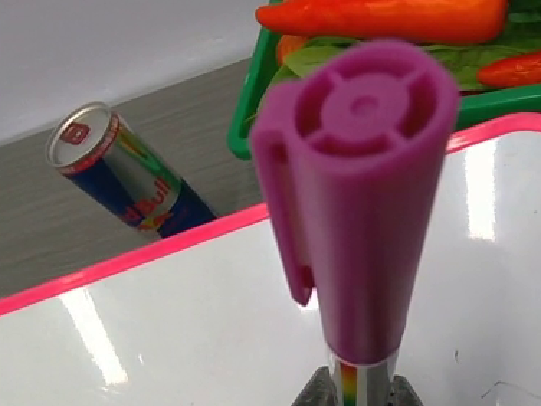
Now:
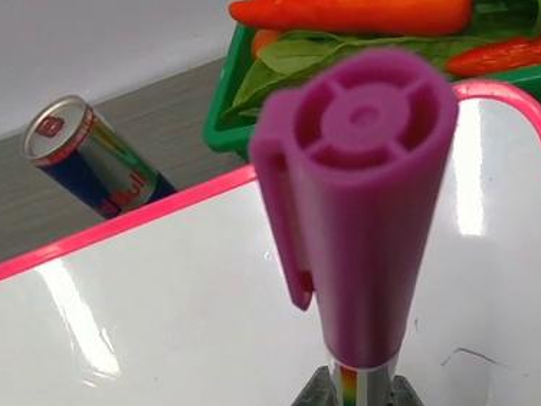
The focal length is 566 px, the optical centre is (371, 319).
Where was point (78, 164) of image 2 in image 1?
[103, 172]
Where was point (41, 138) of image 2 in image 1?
[66, 145]
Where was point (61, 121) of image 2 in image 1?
[86, 128]
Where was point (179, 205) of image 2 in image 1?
[214, 228]
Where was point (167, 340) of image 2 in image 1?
[200, 366]
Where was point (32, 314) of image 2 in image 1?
[63, 336]
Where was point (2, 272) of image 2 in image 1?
[33, 293]
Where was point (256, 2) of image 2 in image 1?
[283, 7]
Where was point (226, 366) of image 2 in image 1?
[260, 394]
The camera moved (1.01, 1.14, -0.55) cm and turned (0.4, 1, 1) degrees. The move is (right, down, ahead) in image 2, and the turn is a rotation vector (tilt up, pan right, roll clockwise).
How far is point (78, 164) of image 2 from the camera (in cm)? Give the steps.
Match in image 1: (103, 172)
Lens distortion: small
With the camera's turn undone = (103, 172) rotated by (-0.4, -1, -1) degrees = (89, 180)
Disparity in y = 180 − 164 = 16 px
Pixels from centre = 180 − 319 = -139 px
Depth = (focal length × move down − pixels from centre × move ahead) / disparity = (566 × 1.14 − (-139) × (-0.55)) / 16 = (645.24 − 76.45) / 16 = 568.79 / 16 = 35.5 cm
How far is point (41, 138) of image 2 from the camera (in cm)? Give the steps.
Match in image 1: (66, 145)
Lens distortion: too large to triangulate
Depth by eye ≈ 35.3 cm
